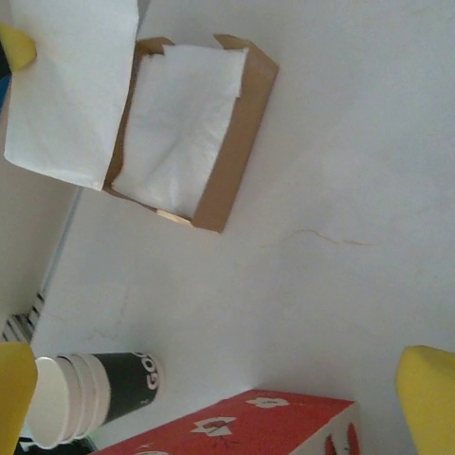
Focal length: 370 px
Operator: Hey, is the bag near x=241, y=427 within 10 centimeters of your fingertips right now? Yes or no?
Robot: no
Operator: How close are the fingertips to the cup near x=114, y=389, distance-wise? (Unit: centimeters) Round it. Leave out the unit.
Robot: 35
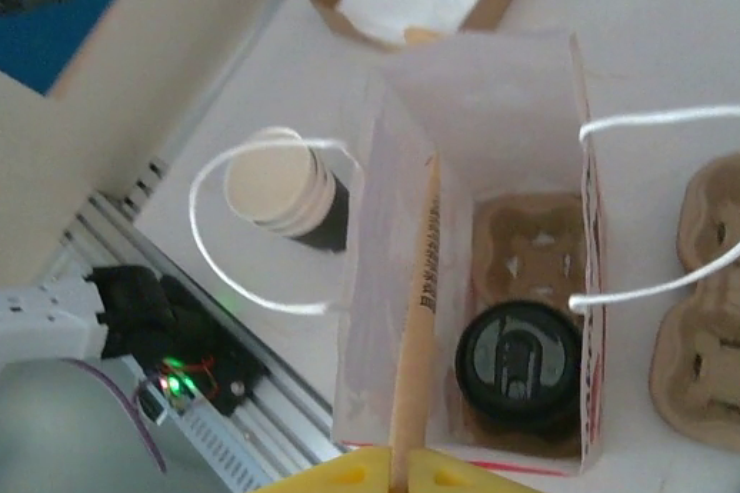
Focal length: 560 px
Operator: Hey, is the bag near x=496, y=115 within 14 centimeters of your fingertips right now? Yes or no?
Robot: no
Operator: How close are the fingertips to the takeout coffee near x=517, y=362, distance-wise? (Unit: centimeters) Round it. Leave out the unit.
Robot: 29
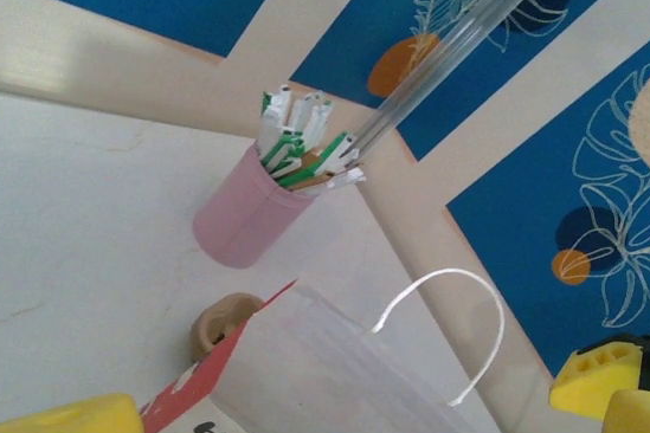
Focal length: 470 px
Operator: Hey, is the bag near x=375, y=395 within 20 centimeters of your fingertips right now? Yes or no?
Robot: no
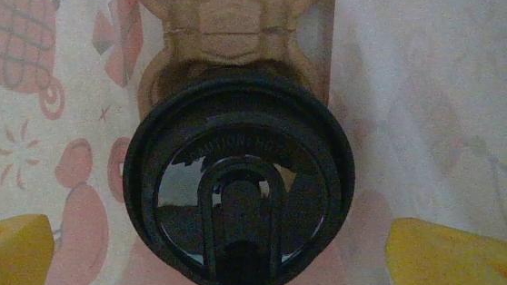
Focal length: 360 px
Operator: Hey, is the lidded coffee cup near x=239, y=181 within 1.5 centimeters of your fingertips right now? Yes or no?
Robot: no
